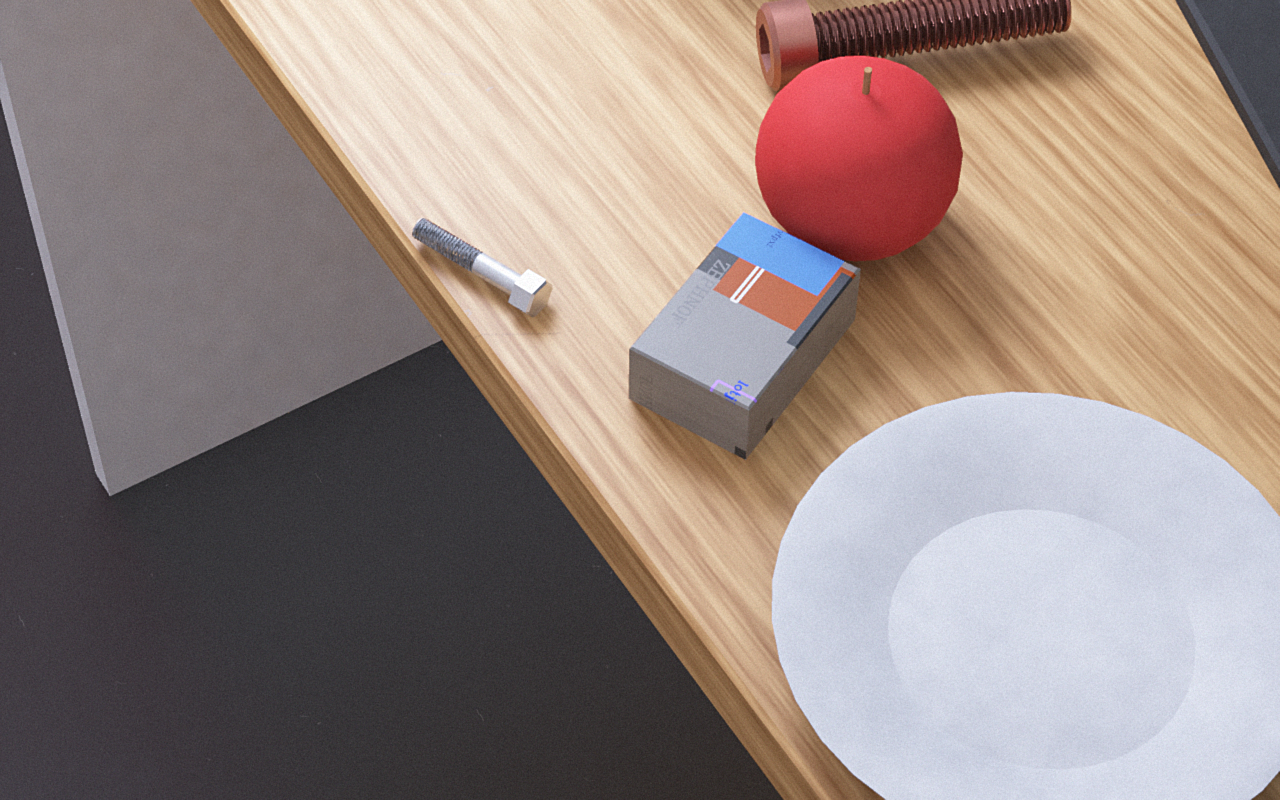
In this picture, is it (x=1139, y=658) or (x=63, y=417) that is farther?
(x=63, y=417)

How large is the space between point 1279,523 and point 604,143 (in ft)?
0.878

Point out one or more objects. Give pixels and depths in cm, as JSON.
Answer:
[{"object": "bolt", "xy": [892, 29], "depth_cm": 94.4}]

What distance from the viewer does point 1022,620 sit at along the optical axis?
817mm

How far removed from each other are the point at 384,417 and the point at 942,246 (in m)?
0.814

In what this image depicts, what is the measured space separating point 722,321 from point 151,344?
77.2 centimetres

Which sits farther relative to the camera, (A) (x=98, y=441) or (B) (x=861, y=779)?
(A) (x=98, y=441)

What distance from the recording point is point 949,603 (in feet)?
2.692

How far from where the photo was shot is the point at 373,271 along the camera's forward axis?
1.630m

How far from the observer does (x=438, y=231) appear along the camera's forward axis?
901 mm

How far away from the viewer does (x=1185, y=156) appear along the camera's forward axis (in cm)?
93.8

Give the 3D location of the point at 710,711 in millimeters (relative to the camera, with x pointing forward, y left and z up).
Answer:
(1555, -40, -178)

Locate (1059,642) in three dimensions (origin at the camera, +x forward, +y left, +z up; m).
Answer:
(0.812, -0.125, -0.072)

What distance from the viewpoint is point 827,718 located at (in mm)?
781

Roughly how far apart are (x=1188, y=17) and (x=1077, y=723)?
0.982ft

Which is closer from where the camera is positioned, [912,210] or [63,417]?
[912,210]

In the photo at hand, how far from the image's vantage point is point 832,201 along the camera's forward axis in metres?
0.865

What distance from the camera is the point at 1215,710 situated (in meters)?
0.793
